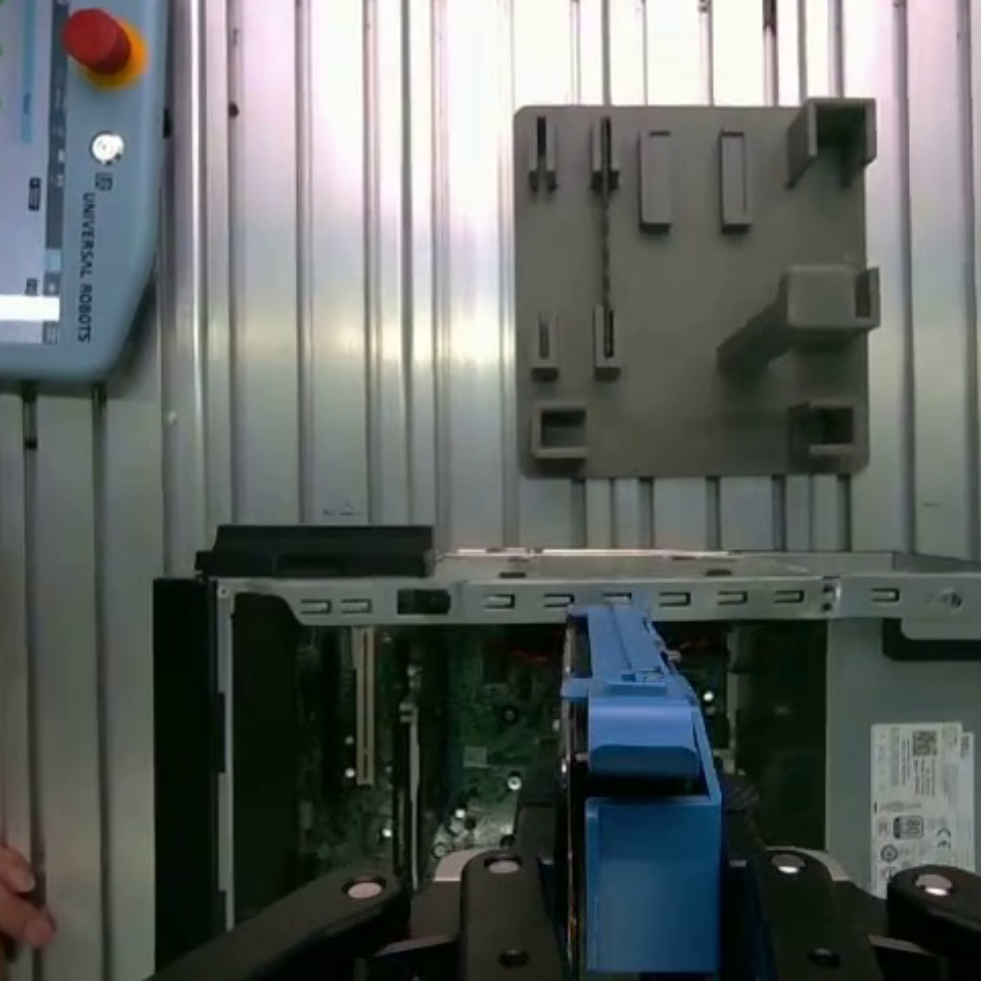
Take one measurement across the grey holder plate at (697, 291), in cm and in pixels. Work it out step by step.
Real span ≈ 21.6 cm
Opposite edges: (693, 109), (700, 475)
Span in the image = √((700 − 693)² + (475 − 109)²) = 366 px
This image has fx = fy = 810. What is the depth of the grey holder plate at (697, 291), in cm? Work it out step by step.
Depth = focal length × real span ÷ span in the image = 810 × 21.6 ÷ 366 = 47.8 cm
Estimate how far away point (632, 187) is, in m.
0.474
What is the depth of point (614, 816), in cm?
12.4
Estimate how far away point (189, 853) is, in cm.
29.9
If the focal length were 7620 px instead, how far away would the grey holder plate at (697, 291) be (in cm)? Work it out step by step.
Depth = focal length × real span ÷ span in the image = 7620 × 21.6 ÷ 366 = 449.7 cm
